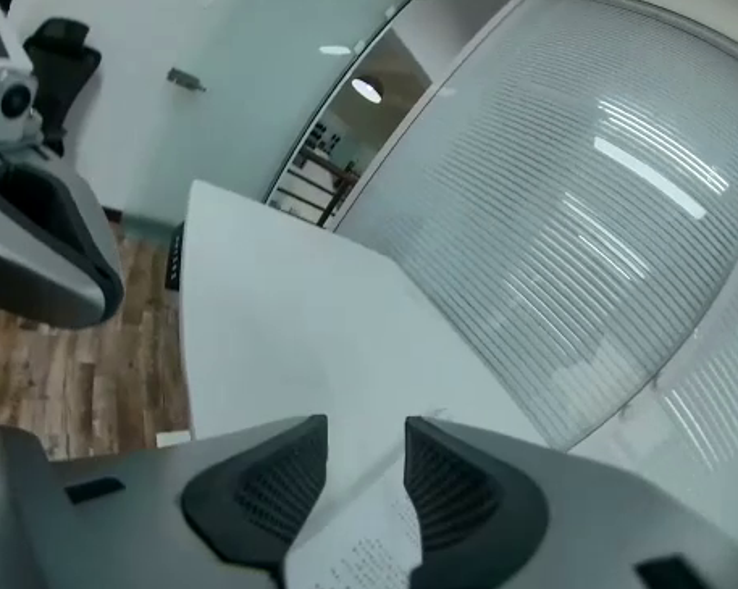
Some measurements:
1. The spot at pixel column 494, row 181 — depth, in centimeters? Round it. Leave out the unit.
64
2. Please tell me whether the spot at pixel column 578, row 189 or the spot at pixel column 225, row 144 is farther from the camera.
spot at pixel column 225, row 144
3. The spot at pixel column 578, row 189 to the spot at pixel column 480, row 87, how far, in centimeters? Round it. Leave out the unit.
54
